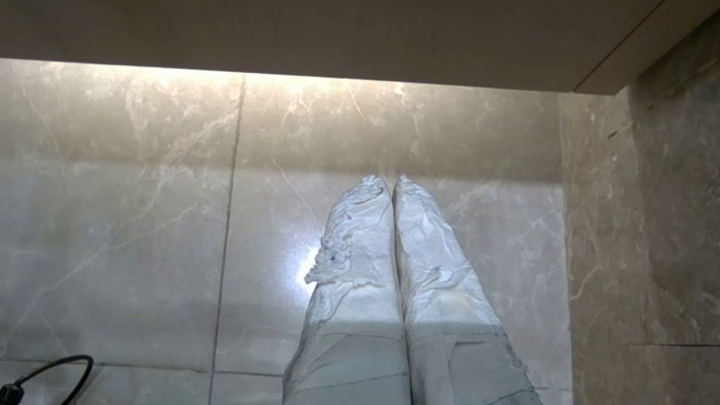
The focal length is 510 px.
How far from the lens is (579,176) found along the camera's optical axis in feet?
2.560

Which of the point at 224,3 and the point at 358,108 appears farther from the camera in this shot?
the point at 358,108

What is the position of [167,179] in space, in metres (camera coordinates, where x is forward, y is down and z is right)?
(0.804, -0.036, -0.306)

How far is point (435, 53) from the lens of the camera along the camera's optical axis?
583 millimetres

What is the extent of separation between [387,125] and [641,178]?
381mm

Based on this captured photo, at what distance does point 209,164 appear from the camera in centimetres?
81.3

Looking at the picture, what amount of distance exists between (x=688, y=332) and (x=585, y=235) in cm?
23.1

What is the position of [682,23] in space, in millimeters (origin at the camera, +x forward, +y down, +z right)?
(514, -175, 315)

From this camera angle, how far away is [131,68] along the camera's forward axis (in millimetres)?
847

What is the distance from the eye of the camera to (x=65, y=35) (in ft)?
1.914

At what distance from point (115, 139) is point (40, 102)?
0.144 meters

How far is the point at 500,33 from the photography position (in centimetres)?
54.2

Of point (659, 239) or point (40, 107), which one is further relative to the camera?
point (40, 107)

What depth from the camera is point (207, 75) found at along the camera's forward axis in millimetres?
850

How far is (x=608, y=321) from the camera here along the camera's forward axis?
0.672 m

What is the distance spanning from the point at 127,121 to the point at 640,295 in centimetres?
78.2

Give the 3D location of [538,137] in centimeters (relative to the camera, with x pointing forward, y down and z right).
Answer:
(85.5, -10.6, 29.1)

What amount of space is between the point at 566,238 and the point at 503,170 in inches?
5.75

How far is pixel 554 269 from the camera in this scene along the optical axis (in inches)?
31.41

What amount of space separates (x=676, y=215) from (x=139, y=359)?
0.720 meters
